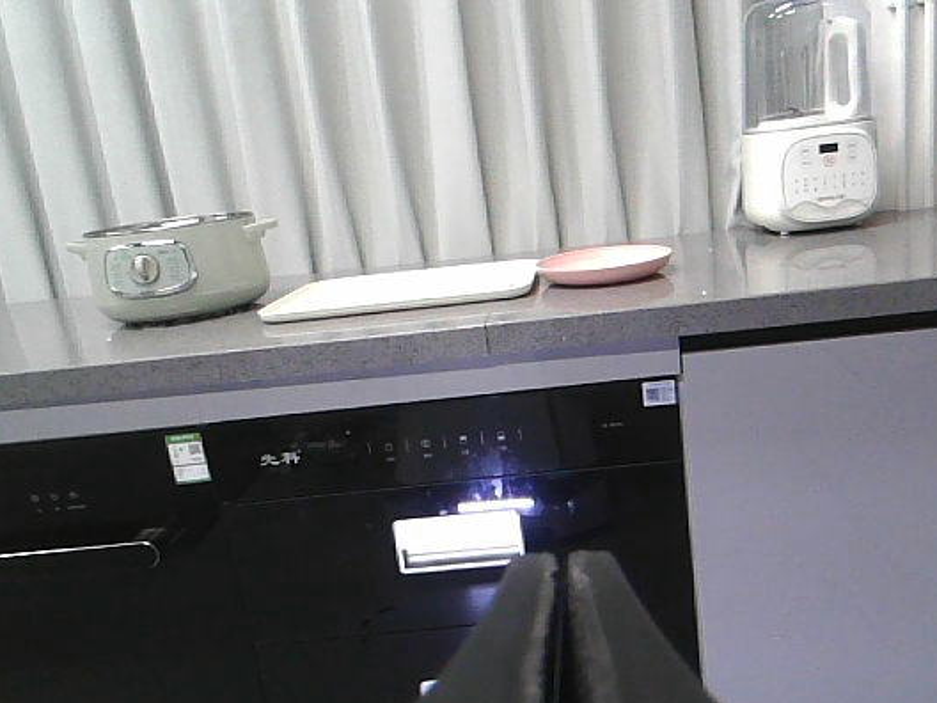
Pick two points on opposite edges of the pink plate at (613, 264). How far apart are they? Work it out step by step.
Actual size ≈ 19.0 cm
Endpoints: (540, 271), (667, 259)
Size in the image = √((667 − 540)² + (271 − 259)²) = 128 px
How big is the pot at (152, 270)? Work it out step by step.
Actual size ≈ 25.2 cm
Endpoints: (91, 277), (264, 258)
Size in the image = √((264 − 91)² + (277 − 258)²) = 174 px
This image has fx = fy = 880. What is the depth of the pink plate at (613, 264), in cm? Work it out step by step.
Depth = focal length × actual size ÷ size in the image = 880 × 19.0 ÷ 128 = 130.6 cm
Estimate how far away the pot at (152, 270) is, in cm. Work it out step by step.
Depth = focal length × actual size ÷ size in the image = 880 × 25.2 ÷ 174 = 127.4 cm
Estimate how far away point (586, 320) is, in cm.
105.0
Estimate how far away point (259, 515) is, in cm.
114.6
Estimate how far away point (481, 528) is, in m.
1.133
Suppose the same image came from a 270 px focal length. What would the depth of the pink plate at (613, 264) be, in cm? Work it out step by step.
Depth = focal length × actual size ÷ size in the image = 270 × 19.0 ÷ 128 = 40.1 cm
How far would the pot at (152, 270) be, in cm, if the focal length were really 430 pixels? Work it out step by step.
Depth = focal length × actual size ÷ size in the image = 430 × 25.2 ÷ 174 = 62.3 cm
